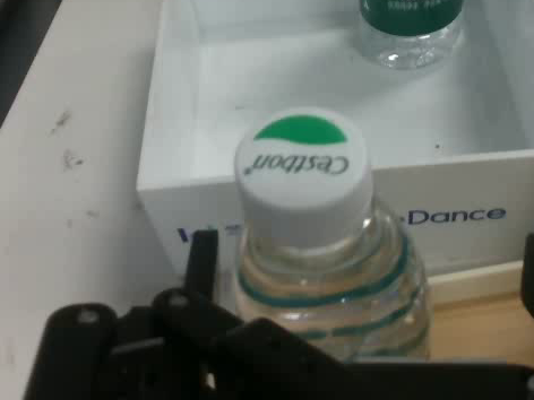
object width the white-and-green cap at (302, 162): 3.0 cm
